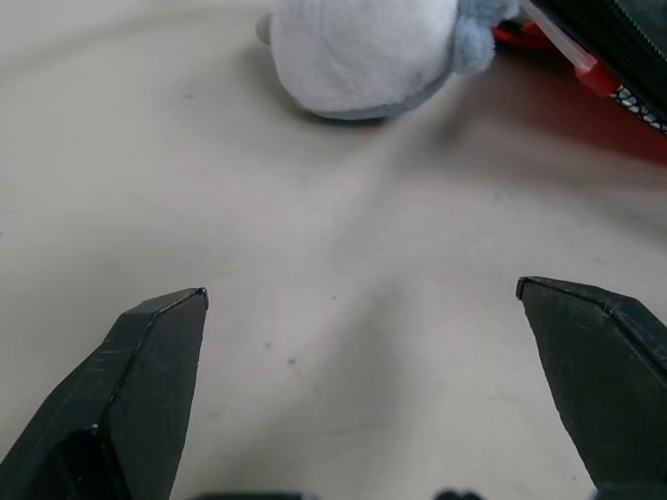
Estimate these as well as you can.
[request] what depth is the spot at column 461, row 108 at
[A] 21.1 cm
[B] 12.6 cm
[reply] A
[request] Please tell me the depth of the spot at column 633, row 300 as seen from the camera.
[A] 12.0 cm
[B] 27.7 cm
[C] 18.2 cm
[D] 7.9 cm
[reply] D
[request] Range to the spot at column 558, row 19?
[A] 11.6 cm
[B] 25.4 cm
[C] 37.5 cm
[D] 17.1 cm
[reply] A
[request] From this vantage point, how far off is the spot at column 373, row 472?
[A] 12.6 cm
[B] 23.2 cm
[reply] A
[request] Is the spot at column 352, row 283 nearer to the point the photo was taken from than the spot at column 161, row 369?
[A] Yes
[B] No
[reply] B
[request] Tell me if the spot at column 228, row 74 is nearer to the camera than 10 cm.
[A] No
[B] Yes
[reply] A
